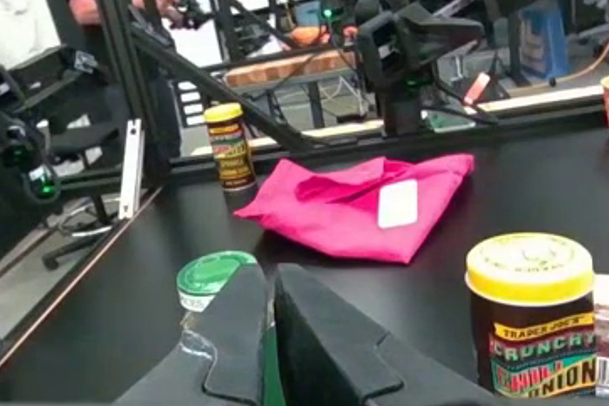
The arm nudges the yellow lid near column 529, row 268 directly toward the green-lidded jar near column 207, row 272. In which image direction does the yellow lid move, left or right?
Left
If a tool sits on the left side of the yellow lid in the camera's view and pushes it sideways, will the yellow lid move away from the gripper?
Yes
